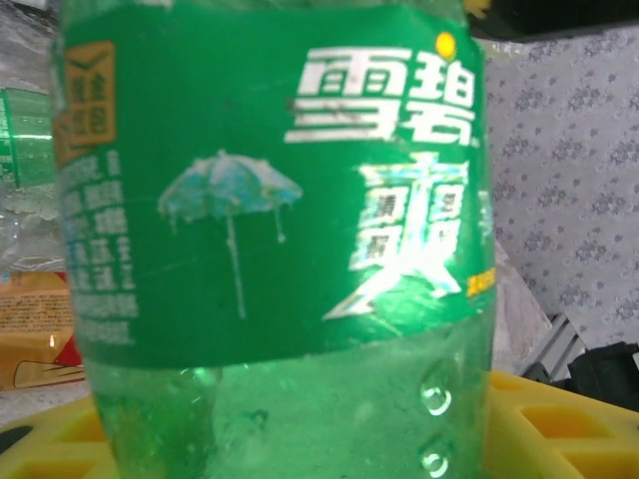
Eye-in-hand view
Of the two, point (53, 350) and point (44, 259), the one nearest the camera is point (53, 350).
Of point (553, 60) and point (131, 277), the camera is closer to point (131, 277).
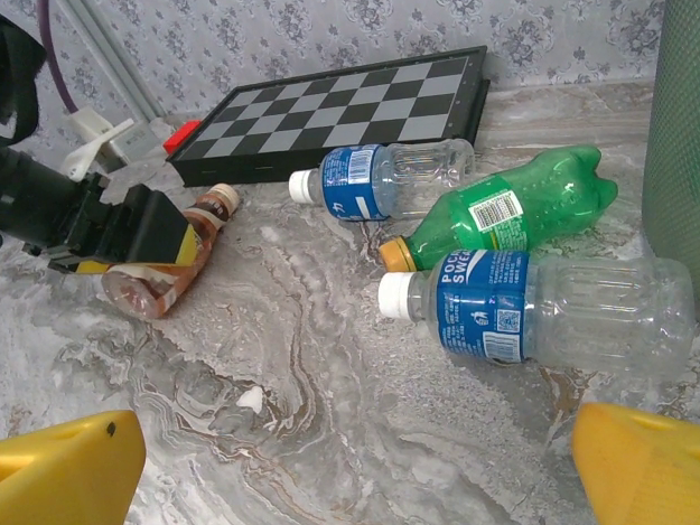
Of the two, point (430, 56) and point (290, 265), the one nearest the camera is point (290, 265).
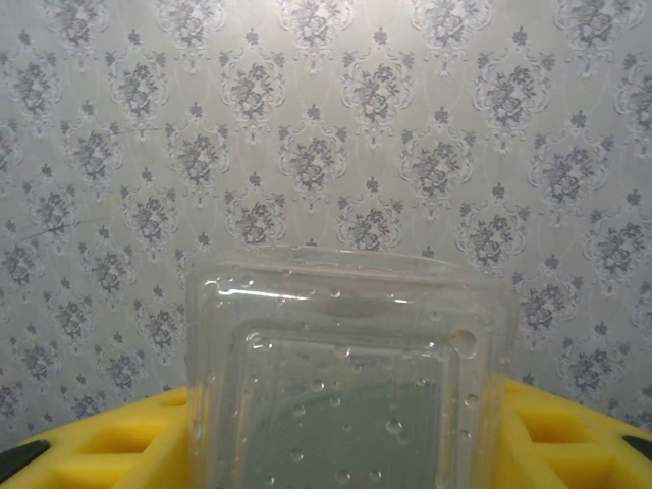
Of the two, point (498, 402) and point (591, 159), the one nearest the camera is point (498, 402).
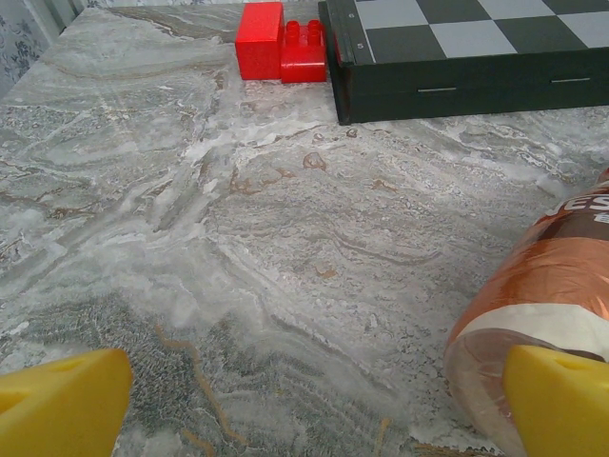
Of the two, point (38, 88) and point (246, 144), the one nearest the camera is point (246, 144).
